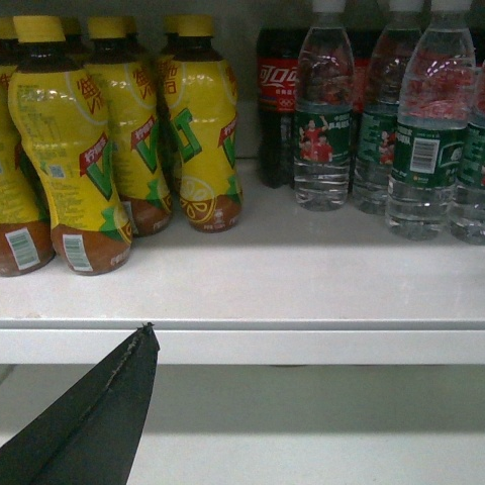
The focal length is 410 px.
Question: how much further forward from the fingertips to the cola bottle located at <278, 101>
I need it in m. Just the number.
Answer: 0.416

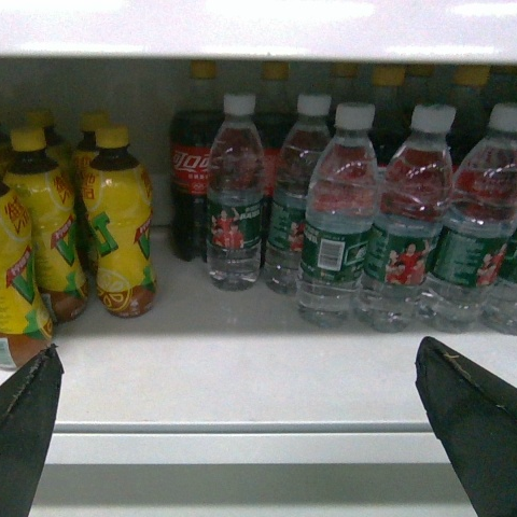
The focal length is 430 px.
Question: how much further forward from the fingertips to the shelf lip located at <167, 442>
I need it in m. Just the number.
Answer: 0.158

